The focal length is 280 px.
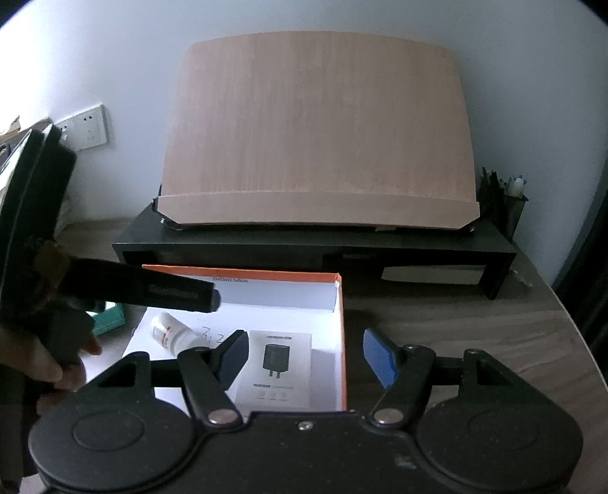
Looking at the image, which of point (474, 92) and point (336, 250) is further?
point (474, 92)

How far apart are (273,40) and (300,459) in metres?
0.41

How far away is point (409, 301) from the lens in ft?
1.02

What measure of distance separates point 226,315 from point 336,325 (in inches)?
4.71

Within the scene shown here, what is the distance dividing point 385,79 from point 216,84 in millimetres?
211

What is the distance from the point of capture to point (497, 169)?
1.343 feet

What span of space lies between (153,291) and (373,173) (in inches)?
9.93

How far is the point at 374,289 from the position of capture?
1.078 ft

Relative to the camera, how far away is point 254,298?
0.30m

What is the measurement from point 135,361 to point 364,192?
0.27 m

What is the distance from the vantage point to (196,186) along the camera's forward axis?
300 mm

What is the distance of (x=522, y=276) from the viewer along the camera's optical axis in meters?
0.34

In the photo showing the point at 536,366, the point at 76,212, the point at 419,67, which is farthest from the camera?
the point at 76,212

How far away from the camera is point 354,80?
0.29 metres

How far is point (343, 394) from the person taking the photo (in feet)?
0.58

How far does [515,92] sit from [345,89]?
0.33m

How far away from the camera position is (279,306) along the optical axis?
0.30 m

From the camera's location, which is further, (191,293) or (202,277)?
(202,277)

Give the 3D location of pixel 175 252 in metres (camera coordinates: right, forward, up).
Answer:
(-0.142, 0.284, 0.013)

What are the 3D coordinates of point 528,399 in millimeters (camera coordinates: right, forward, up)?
(57, 50, -34)

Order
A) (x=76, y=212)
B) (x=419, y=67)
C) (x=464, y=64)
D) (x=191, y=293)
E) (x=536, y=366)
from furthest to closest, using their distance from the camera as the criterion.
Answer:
(x=76, y=212) > (x=464, y=64) > (x=419, y=67) > (x=536, y=366) > (x=191, y=293)

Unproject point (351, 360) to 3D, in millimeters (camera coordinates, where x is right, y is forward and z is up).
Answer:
(42, 255, -90)

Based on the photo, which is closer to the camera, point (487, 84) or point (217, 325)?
point (217, 325)
